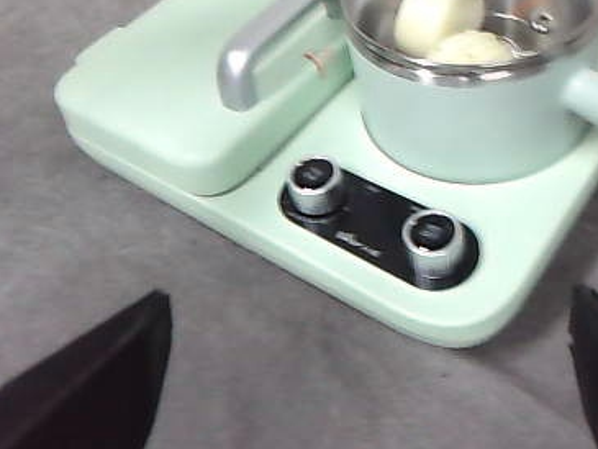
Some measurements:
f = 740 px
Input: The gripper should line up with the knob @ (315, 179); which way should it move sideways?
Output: Left.
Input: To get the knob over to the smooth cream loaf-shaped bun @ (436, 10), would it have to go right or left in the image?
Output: Right.
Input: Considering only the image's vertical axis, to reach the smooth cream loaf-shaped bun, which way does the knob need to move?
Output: Up.
